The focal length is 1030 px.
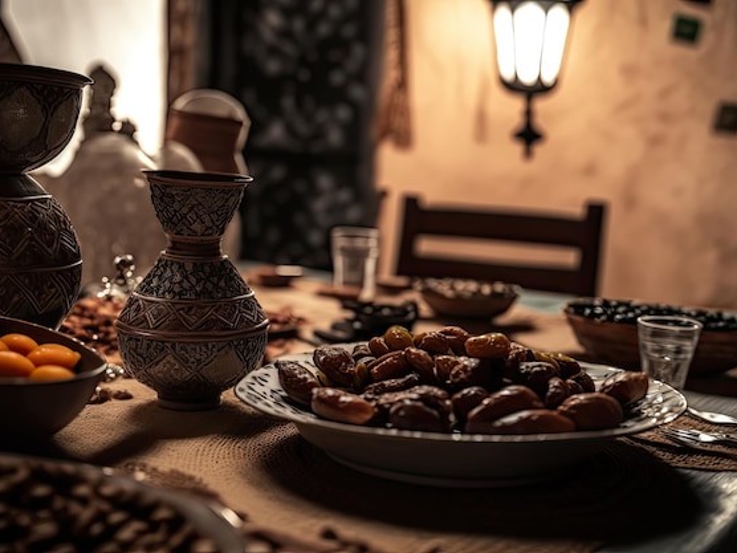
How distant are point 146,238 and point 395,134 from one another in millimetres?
2279

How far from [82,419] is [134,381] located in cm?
16

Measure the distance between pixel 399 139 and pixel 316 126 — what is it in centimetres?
30

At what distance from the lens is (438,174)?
3845 millimetres

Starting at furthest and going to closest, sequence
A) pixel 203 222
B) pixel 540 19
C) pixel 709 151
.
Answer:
pixel 709 151
pixel 540 19
pixel 203 222

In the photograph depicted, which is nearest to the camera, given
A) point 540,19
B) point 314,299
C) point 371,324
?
point 371,324

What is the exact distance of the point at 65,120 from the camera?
1.03m

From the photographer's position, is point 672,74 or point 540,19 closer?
point 540,19

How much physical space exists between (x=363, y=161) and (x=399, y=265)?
1.43 m

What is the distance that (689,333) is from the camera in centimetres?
116

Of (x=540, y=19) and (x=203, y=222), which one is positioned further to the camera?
(x=540, y=19)

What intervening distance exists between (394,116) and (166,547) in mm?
3159

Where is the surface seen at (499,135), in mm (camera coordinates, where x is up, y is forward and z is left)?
(508, 3716, -472)

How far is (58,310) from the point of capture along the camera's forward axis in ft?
3.37

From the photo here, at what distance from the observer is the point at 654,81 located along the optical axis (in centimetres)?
346

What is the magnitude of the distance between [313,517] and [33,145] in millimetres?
499

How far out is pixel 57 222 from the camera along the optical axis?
3.36ft

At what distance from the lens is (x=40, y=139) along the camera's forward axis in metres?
1.01

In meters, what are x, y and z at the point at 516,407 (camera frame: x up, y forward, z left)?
(-0.10, 0.80, -0.11)

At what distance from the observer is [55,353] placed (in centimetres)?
83

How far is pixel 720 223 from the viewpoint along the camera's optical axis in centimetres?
342

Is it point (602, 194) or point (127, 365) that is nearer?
point (127, 365)

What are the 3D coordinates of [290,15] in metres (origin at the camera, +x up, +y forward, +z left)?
(0.93, 3.68, 0.28)
